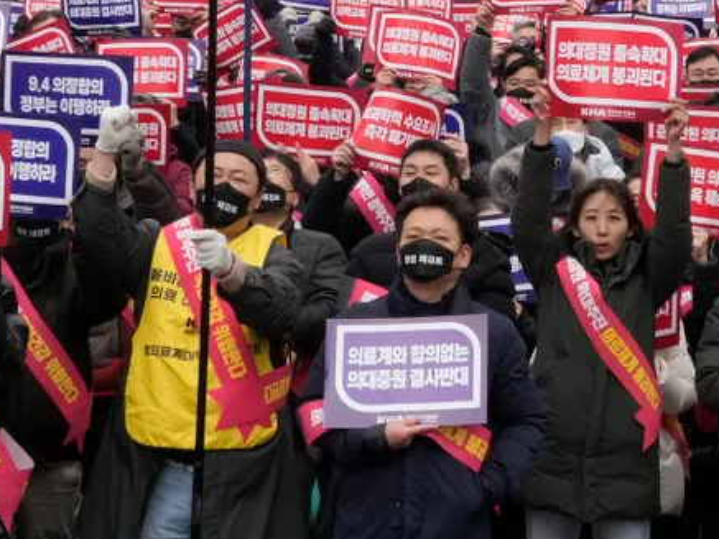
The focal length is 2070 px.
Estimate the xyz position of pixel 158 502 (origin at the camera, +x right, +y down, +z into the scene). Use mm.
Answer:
(-564, 655, 5834)

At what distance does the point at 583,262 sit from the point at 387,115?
2.29m

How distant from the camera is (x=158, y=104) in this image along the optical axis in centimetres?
976

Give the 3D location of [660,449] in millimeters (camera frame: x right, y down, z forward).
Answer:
(963, 576, 6609)

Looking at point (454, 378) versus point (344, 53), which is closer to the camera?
point (454, 378)

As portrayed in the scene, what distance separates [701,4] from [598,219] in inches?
352

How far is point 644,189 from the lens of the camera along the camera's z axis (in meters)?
6.97

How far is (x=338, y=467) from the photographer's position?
18.5 feet

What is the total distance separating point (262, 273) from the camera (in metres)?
5.67

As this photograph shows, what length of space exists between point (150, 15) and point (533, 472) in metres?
8.62

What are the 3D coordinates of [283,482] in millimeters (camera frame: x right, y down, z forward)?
(-213, 599, 5832)

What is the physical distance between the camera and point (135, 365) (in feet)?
19.3

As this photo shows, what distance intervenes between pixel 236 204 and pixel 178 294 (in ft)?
1.22

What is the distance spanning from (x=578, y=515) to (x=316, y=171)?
10.4 feet

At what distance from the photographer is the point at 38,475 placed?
6438 millimetres

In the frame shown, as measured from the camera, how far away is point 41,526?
21.1 ft

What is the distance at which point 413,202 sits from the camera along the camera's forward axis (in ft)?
18.5

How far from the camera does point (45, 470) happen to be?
254 inches

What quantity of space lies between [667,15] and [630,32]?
7337 mm
